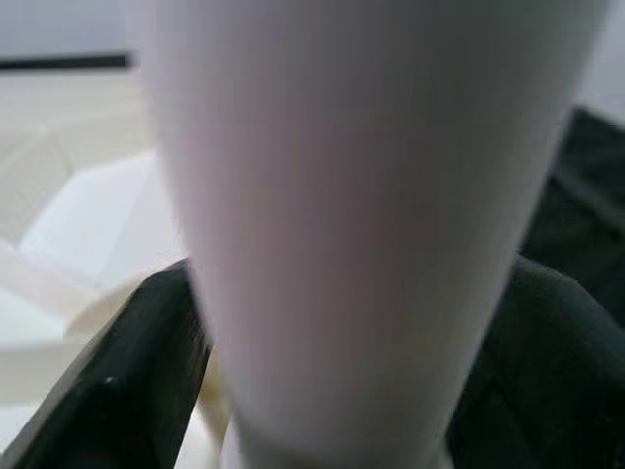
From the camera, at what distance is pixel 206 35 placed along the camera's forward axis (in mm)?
45

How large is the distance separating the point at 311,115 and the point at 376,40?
0.010 meters

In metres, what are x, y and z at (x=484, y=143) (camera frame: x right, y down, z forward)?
(0.021, -0.011, 0.048)

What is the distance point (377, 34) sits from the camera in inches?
1.54

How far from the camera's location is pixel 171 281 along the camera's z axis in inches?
2.74

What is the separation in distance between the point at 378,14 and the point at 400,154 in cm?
1.4

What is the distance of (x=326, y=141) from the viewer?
0.044 meters

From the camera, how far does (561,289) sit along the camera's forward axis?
6.6 cm

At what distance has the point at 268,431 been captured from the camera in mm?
65

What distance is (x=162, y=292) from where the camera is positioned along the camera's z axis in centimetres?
6.7

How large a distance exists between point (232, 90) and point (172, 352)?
0.041 metres

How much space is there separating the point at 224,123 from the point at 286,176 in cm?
1.0

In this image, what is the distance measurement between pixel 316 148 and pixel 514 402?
5.8cm

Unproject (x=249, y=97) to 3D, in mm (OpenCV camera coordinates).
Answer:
(-7, -15, 45)

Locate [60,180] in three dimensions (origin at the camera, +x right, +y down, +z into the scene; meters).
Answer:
(-0.187, -0.037, 0.291)

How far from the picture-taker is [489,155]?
50 mm

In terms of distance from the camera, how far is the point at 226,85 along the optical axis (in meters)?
0.046
